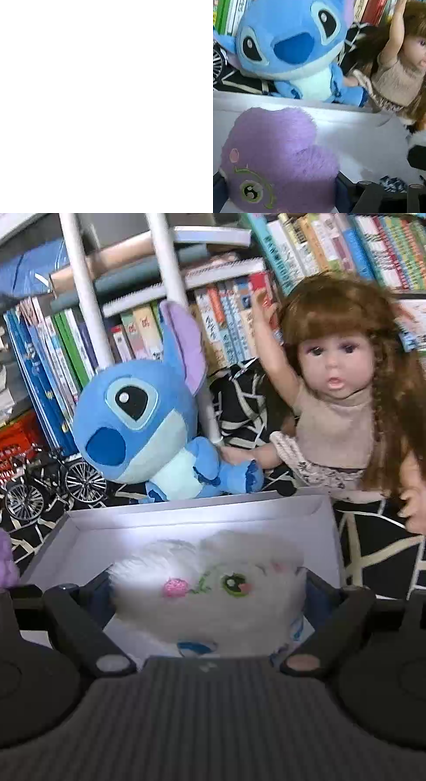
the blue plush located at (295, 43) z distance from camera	0.262 m
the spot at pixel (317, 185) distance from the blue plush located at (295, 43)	0.184 m
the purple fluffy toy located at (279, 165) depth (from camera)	0.115 m
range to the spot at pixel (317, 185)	0.120 m
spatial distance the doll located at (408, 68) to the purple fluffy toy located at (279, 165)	0.333 m
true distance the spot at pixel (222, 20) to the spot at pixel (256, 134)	0.290 m
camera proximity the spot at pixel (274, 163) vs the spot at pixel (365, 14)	the spot at pixel (274, 163)
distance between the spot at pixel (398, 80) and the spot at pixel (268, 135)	0.325 m
